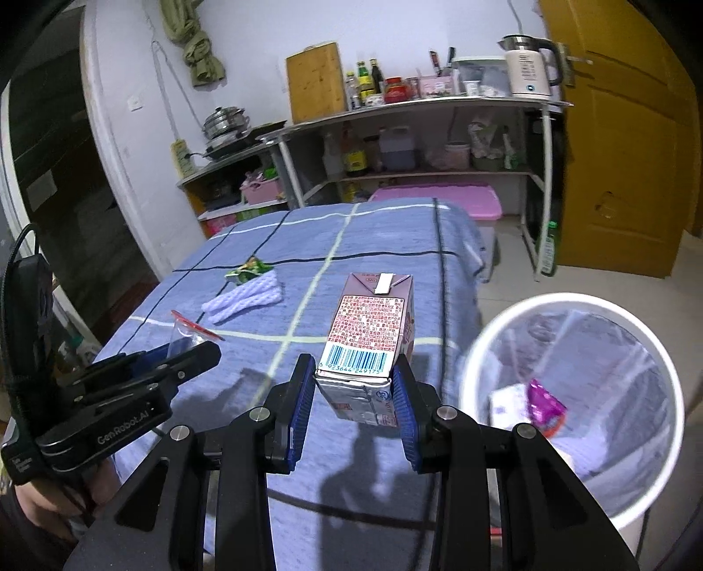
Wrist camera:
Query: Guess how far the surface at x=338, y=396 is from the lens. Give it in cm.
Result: 11.8 centimeters
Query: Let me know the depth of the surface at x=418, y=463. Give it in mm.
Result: 61 millimeters
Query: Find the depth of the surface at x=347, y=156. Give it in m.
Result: 1.176 meters
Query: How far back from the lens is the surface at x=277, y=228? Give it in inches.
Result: 21.6 inches
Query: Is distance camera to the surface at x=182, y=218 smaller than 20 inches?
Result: no
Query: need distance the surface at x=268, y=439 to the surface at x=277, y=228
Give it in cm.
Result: 53.1 centimeters
